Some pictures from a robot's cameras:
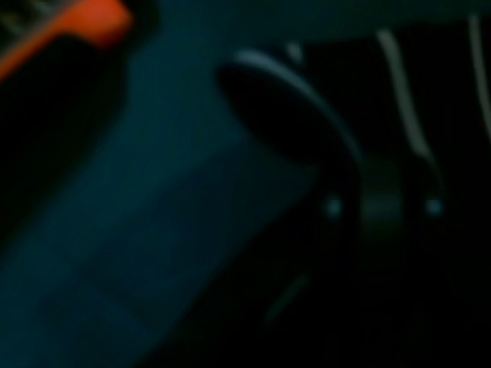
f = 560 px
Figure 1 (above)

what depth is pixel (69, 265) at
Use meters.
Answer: 0.138 metres
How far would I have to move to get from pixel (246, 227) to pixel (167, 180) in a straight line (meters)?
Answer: 0.022 metres
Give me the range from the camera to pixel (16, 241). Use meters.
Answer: 0.136 metres
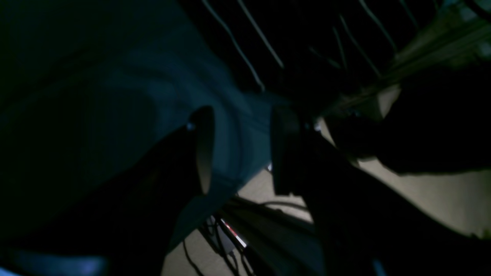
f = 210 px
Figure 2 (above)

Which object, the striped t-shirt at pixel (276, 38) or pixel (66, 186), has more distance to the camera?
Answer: the striped t-shirt at pixel (276, 38)
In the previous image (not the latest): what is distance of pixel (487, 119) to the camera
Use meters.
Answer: 0.154 metres
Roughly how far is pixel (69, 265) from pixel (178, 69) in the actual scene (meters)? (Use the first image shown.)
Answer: 0.052 metres
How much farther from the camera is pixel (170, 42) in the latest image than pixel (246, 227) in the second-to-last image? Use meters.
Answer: 0.062 metres
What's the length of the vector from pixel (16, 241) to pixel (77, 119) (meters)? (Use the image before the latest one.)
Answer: 0.030 metres
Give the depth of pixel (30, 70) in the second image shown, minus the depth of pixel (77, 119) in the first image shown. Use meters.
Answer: 0.030 metres
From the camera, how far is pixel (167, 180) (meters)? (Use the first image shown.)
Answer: 0.143 metres
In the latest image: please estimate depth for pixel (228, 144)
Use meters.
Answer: 0.212 metres
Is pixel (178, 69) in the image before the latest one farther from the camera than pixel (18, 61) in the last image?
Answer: no
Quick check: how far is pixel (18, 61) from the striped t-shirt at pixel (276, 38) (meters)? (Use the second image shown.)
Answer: 0.238 metres
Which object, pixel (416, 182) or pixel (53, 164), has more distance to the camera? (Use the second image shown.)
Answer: pixel (416, 182)
